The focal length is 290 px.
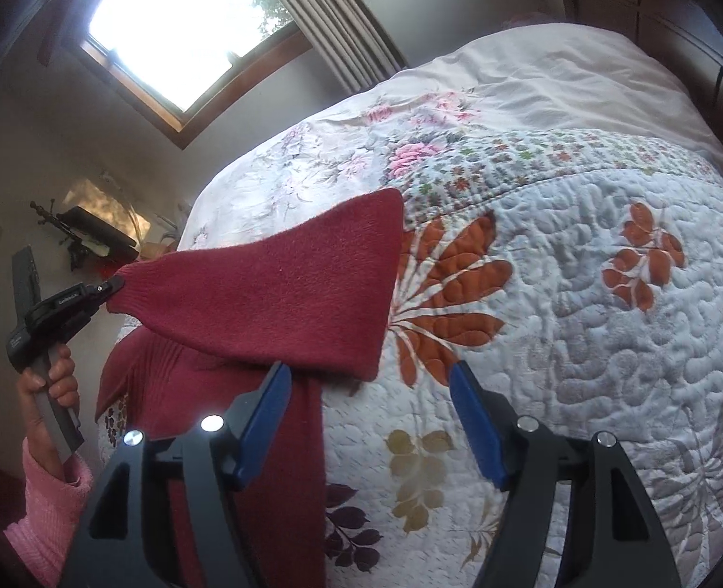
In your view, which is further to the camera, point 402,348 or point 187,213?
point 187,213

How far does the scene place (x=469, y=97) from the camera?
1.814ft

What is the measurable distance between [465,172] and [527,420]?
22.9cm

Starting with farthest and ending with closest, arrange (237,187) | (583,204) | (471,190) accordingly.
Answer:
(237,187) > (471,190) > (583,204)

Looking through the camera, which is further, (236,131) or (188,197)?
(188,197)

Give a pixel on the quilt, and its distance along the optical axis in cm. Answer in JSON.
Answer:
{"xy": [583, 291], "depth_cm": 16.5}

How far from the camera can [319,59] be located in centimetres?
127.6

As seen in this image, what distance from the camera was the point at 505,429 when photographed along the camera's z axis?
71 millimetres

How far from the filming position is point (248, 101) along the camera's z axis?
1.517 metres

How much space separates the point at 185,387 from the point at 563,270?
1.262 feet

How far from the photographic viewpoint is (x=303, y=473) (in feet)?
0.592

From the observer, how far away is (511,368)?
0.189 meters

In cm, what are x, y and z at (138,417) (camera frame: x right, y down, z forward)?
(-39.3, 21.5, 36.5)

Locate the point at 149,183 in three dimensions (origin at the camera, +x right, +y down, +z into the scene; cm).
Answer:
(-199.4, -103.2, 206.9)

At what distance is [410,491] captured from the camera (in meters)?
0.190

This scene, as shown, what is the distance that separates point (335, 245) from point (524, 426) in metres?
0.205

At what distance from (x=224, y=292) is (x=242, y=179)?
1.042 meters

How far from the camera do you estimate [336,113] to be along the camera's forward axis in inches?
34.34
